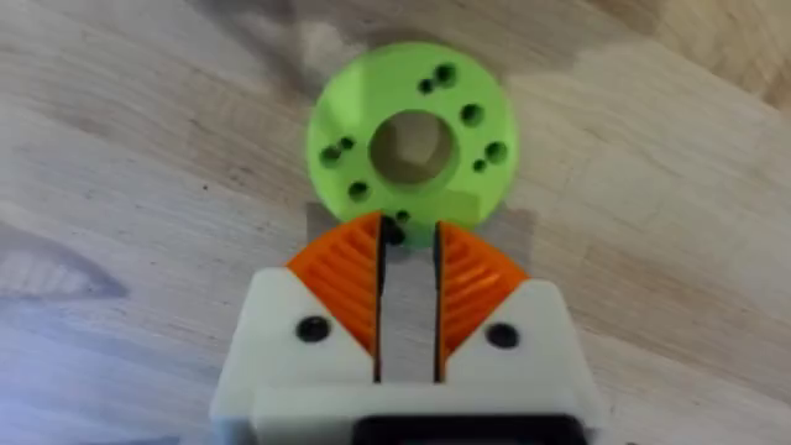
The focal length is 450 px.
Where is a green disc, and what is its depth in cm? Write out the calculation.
Position in the image: (410, 76)
Opposite edges: (317, 104), (511, 178)
Span in the image = √((511 - 317)² + (178 - 104)²) = 208 px
Actual span ≈ 8.9 cm
Distance from the camera = focal length · actual span / span in the image = 450 · 8.9 / 208 = 19.3 cm
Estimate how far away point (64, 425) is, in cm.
24.0
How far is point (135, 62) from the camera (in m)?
0.188
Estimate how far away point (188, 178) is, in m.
0.204
